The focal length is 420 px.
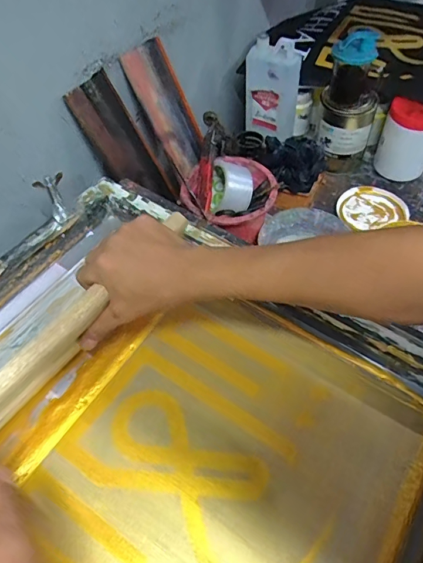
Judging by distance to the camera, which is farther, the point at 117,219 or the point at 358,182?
the point at 358,182

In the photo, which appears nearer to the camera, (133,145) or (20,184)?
(20,184)

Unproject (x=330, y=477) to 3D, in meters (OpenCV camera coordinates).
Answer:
(0.114, 0.188, 0.401)

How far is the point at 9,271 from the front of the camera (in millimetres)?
509

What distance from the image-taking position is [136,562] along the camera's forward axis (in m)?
0.37

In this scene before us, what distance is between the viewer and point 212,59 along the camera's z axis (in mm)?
915

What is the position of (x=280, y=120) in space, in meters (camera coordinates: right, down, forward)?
(0.146, -0.339, 0.887)

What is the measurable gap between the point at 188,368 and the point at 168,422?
6.4cm

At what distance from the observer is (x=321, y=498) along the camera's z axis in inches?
15.42

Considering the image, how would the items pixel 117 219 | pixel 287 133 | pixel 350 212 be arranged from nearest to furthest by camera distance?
pixel 117 219, pixel 350 212, pixel 287 133

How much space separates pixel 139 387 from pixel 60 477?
4.33 inches

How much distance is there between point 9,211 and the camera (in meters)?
0.66

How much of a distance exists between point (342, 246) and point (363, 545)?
265 mm

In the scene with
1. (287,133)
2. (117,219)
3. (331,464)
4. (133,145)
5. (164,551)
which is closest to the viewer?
(164,551)

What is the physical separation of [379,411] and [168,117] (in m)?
0.59

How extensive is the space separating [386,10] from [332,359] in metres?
0.91

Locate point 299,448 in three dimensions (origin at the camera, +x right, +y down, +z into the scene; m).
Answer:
(0.088, 0.166, 0.417)

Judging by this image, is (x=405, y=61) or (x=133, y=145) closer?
(x=133, y=145)

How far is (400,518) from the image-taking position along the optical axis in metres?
0.38

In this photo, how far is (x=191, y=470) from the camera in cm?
40.7

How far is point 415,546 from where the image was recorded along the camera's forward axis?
36.0 centimetres

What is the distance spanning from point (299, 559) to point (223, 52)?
0.94m

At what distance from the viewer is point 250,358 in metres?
0.48
